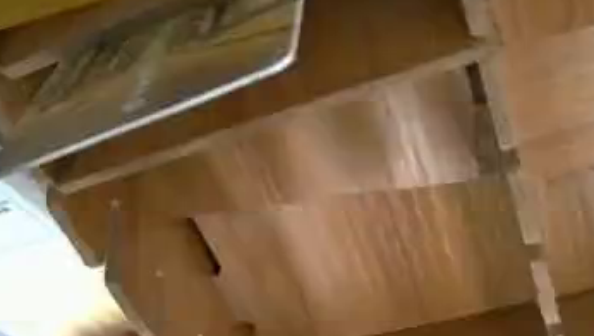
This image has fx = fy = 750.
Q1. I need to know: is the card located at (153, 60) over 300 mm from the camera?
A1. No

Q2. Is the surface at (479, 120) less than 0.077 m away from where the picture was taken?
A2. No

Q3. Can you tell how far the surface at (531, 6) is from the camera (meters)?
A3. Approx. 0.164 m

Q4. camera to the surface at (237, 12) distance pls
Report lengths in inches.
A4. Approx. 5.1 in

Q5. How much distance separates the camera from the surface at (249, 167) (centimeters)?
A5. Approx. 20.6 cm

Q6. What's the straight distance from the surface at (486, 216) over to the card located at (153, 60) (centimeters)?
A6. Approx. 12.6 cm

